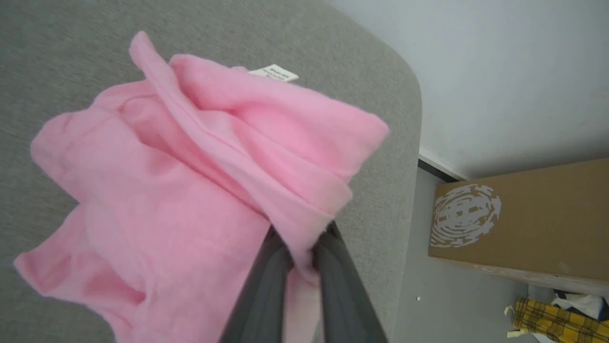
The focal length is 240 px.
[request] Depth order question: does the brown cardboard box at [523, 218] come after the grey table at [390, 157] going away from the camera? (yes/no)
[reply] yes
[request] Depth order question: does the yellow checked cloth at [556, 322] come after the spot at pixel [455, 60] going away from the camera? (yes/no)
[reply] yes
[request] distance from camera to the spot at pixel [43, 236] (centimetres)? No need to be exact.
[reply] 14 cm
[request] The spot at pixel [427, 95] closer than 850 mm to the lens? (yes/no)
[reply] yes
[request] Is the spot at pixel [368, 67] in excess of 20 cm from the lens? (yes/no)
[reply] yes
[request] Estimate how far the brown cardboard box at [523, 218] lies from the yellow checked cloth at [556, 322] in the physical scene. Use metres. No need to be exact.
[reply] 0.40 m
